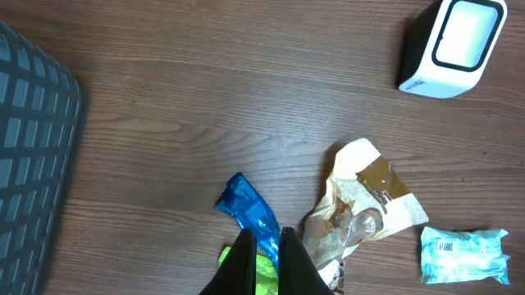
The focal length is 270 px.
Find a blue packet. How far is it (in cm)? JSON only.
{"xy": [241, 203], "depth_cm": 36.0}
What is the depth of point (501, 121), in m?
0.426
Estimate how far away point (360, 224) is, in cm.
34.9
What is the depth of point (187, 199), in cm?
38.5
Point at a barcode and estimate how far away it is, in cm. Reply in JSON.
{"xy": [444, 246], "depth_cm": 38.2}
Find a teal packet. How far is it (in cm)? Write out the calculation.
Pixel: (463, 257)
Edge pixels: (421, 255), (507, 256)
Size in pixels = sqrt((507 - 421)^2 + (256 - 255)^2) = 86 px
Physical size ≈ 11.9 cm
Distance = focal length * physical size / size in pixels = 270 * 11.9 / 86 = 37.4 cm
